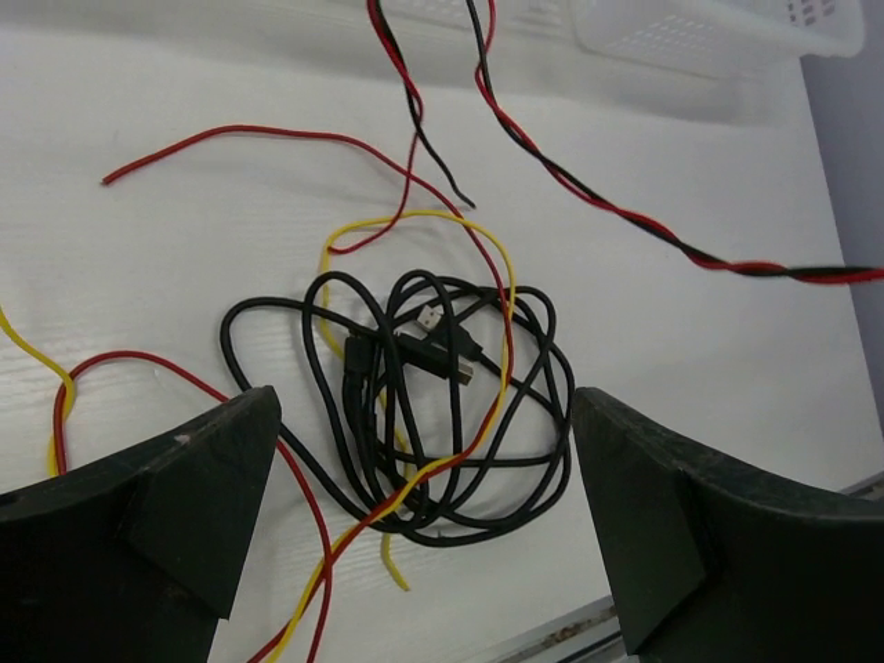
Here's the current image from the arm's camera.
Only counting the approach direction, the white basket at (x=710, y=37) is forward of the fingertip plane by 33.6 centimetres.
Relative to the jaws, the side-to-side position of the white basket at (x=710, y=37) is 20.1 centimetres right.
